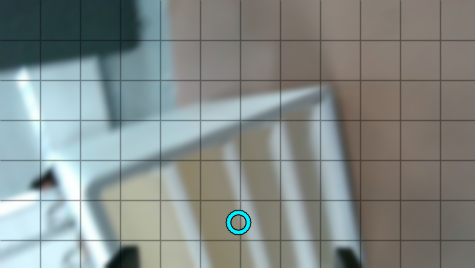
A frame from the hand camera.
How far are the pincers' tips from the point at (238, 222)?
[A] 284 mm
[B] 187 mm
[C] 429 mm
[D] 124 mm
B
